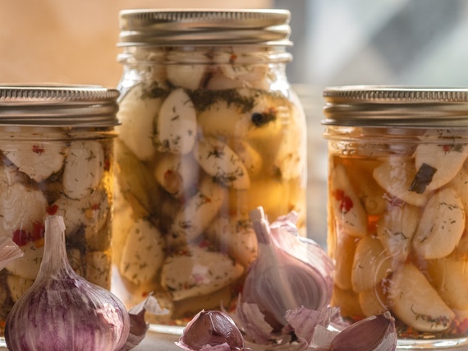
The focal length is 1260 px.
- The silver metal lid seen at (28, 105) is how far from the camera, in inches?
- The depth is 19.7 inches.
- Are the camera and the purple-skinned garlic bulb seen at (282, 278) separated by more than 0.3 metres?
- Yes.
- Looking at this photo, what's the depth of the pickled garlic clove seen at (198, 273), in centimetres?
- About 53.7 centimetres.
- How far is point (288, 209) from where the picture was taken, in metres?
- Somewhere near 0.554 metres.
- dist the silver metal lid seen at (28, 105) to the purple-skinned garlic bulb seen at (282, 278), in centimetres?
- roughly 12.7 centimetres
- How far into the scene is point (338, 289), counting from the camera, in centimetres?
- Somewhere near 53.9 centimetres.
